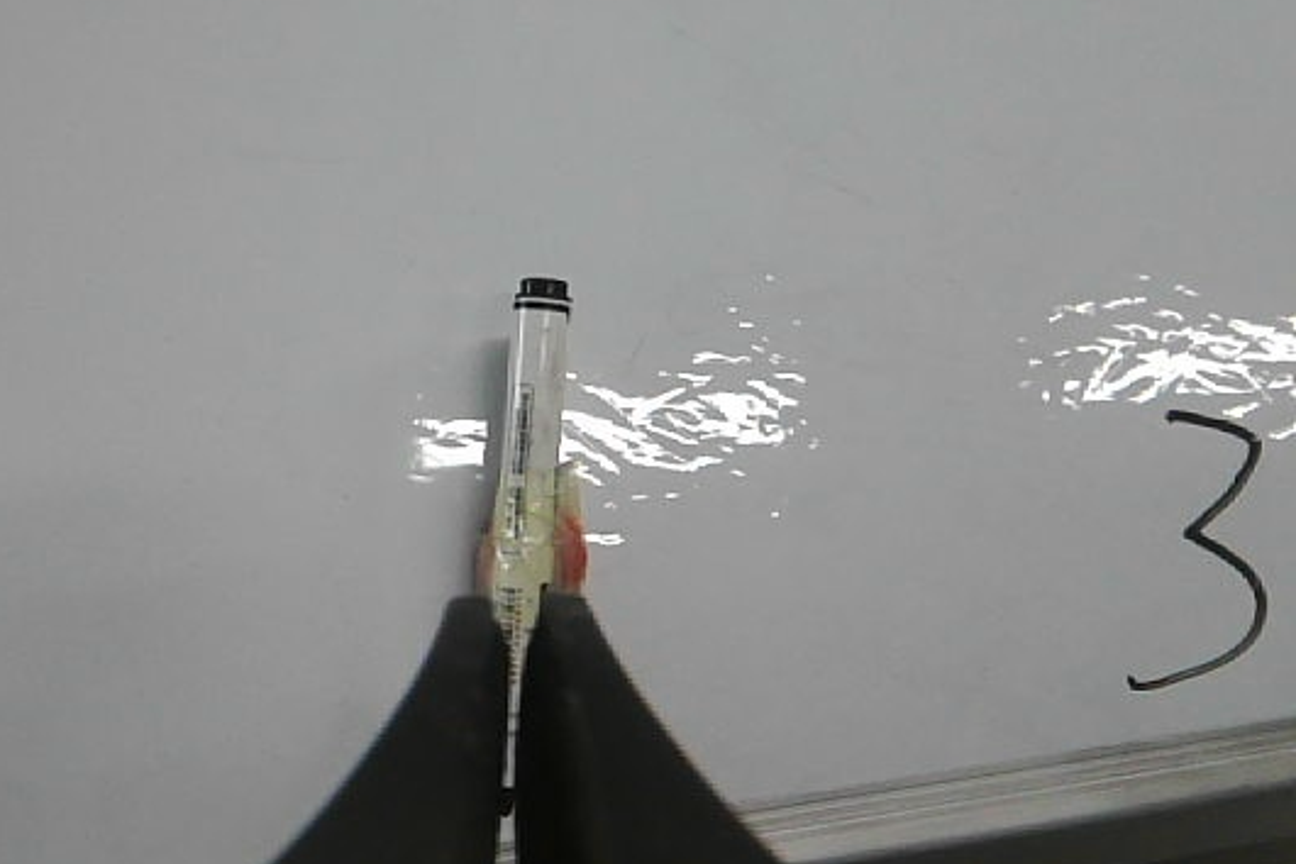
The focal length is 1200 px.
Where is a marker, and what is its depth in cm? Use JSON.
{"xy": [533, 396], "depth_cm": 31.3}
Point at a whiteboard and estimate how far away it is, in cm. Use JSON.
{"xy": [169, 135], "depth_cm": 33.3}
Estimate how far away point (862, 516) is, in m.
0.347
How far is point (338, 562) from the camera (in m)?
0.325
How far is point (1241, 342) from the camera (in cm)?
36.7
